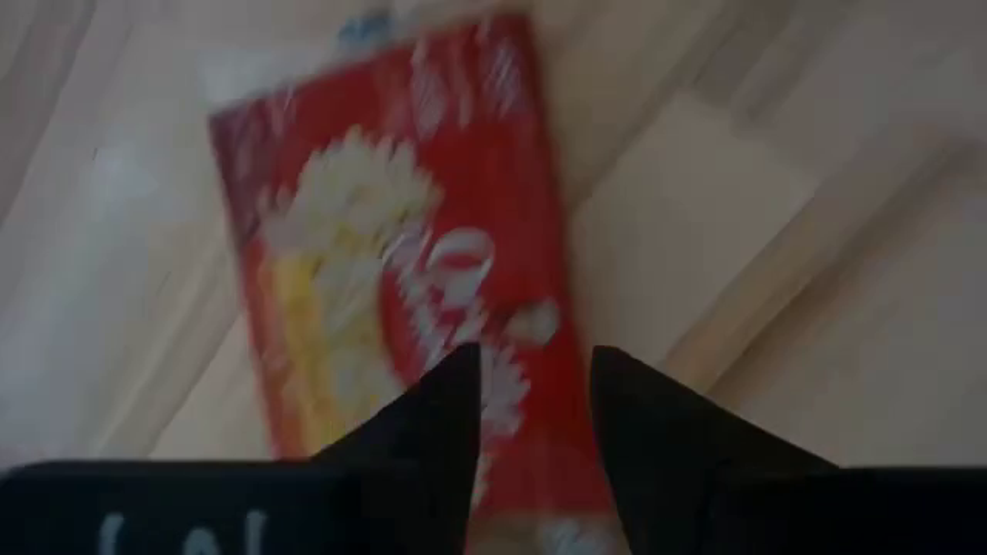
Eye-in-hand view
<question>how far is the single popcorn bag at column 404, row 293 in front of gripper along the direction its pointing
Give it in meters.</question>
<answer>0.025 m</answer>
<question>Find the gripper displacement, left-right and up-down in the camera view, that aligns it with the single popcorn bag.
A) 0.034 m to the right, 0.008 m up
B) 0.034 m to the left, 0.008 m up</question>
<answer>B</answer>
